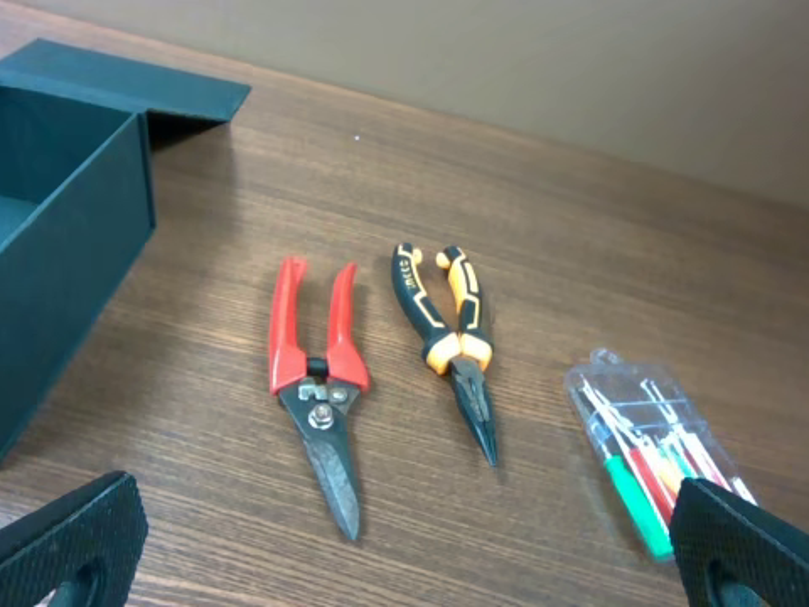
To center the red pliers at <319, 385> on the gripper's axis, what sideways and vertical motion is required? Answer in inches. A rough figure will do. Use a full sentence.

To line the gripper up with the red pliers at <319, 385> in its own frame, it should move 2 in left and 3 in down.

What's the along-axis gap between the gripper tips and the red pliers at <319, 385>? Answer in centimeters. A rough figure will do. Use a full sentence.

The red pliers at <319, 385> lies ahead of the gripper tips, along the gripper axis, by 17 cm.

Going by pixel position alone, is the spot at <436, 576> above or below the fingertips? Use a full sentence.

The spot at <436, 576> appears below the fingertips in the frame.

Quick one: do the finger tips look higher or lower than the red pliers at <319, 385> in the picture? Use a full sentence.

In the picture, the finger tips appear lower than the red pliers at <319, 385>.

